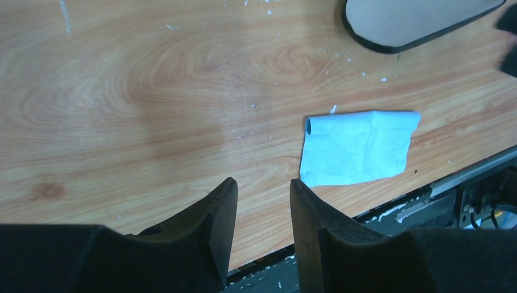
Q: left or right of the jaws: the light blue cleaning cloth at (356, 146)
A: Right.
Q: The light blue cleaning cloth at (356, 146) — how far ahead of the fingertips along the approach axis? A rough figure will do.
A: That'd be 8 cm.
